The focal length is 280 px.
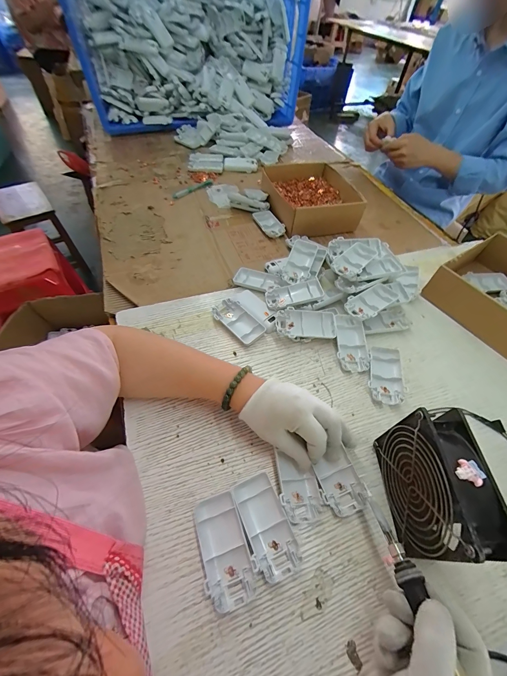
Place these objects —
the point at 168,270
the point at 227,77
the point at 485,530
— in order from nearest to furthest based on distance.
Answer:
the point at 485,530 < the point at 168,270 < the point at 227,77

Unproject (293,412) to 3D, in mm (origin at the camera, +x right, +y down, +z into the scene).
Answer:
(44, 81, 306)

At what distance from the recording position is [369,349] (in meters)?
0.44

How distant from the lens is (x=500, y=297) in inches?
20.42

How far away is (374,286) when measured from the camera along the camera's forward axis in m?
0.49

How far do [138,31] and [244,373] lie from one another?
3.311 feet

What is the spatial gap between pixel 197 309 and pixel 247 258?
0.17 metres

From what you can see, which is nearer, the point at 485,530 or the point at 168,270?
the point at 485,530

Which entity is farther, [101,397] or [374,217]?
[374,217]

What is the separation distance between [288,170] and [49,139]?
174.2cm

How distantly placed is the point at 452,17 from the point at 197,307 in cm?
101.6

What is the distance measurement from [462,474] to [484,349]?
328mm

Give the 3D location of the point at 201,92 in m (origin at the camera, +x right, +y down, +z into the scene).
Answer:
(-0.164, -0.780, 0.895)

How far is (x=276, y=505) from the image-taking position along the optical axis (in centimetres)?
31.0

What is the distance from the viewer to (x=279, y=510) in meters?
0.31

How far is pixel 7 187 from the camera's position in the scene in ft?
3.59

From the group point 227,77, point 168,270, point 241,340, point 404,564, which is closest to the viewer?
point 404,564

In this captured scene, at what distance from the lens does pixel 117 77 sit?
0.77 meters

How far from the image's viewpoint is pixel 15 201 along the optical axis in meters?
1.12

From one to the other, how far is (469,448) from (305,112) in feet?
8.88

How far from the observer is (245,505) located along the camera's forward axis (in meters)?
0.31

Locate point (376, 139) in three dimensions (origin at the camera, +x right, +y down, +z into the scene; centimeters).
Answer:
(36.3, -58.8, 83.5)

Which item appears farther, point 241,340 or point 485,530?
point 241,340
